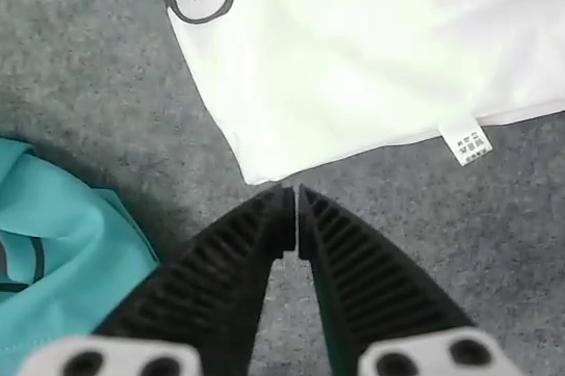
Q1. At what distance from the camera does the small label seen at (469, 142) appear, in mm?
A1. 182 mm

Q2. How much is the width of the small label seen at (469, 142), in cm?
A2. 1.4 cm

